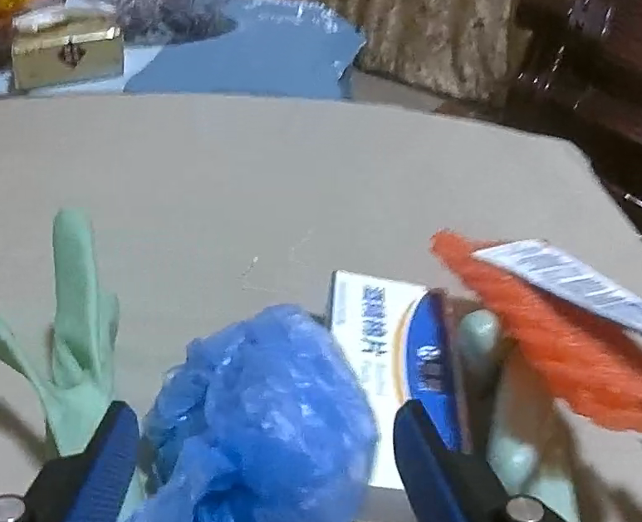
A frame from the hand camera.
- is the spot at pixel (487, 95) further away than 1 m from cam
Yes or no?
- yes
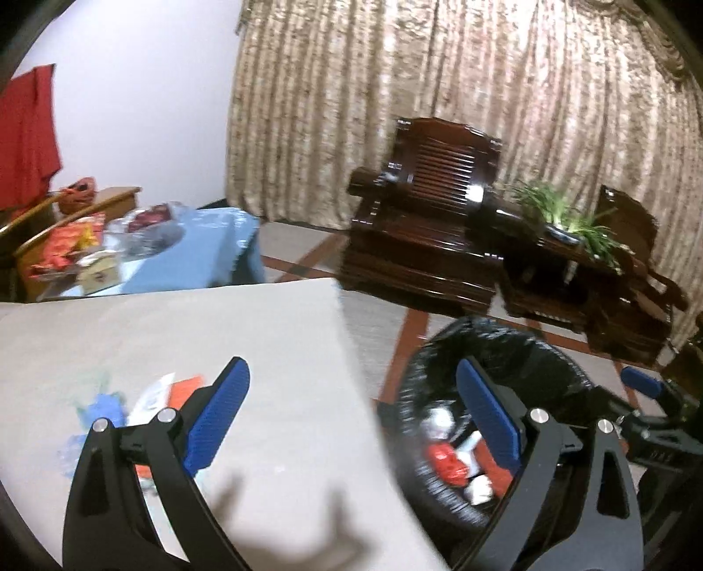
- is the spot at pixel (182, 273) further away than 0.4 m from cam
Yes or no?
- yes
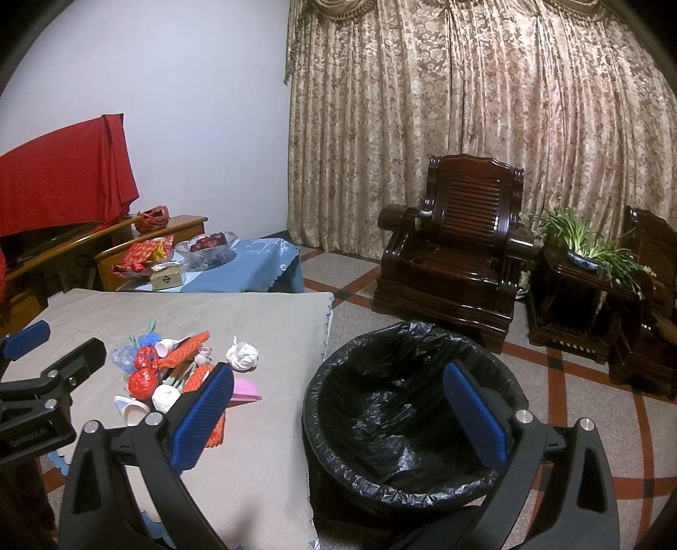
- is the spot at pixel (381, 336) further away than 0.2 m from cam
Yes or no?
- yes
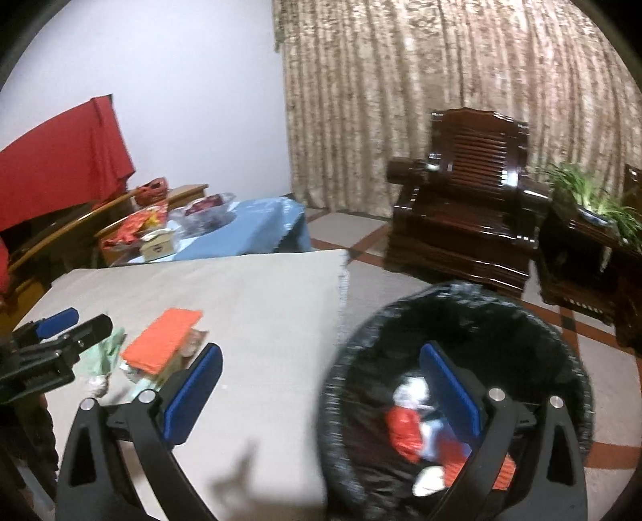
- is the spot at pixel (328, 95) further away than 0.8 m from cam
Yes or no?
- yes
